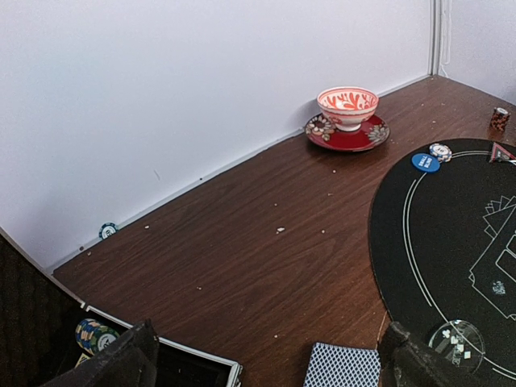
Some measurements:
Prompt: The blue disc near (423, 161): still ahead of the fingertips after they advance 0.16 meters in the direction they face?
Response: Yes.

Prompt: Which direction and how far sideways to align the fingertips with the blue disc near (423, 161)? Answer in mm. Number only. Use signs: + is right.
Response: 254

